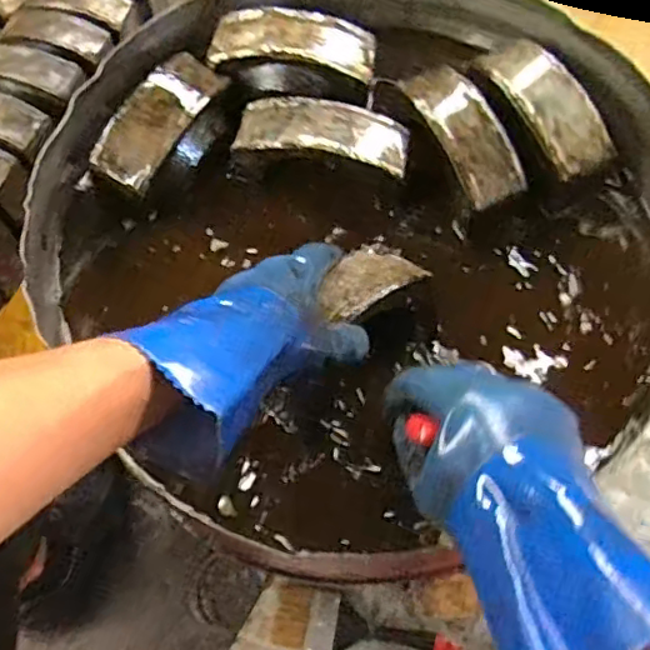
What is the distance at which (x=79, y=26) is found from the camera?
3.434 ft

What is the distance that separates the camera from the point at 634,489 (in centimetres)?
85.1

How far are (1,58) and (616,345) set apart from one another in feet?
3.004

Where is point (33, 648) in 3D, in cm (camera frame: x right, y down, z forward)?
(-33.8, 37.5, 80.8)

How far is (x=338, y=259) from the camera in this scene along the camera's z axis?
0.573 metres

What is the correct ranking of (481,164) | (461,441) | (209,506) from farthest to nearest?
(481,164) > (209,506) > (461,441)

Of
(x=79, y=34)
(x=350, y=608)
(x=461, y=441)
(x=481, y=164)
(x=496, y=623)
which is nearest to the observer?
(x=496, y=623)

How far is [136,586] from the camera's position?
0.837 m

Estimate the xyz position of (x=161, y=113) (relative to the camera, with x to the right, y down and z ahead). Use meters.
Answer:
(-0.148, -0.192, 0.633)

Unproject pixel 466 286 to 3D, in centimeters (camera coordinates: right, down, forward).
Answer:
(13.3, -3.6, 65.2)

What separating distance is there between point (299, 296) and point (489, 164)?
24.1 cm

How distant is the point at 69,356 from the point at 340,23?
1.588 feet

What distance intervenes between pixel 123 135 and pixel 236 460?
0.307 meters

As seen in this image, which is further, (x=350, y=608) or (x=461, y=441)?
(x=350, y=608)

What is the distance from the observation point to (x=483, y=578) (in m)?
0.327

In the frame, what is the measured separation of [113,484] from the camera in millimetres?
869

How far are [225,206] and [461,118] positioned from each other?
238 mm

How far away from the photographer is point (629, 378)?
0.604 m

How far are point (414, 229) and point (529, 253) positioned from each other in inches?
4.44

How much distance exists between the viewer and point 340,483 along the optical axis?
58.2 cm

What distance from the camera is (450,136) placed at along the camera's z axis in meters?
0.628

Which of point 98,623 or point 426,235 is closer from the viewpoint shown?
point 426,235

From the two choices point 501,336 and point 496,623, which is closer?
point 496,623
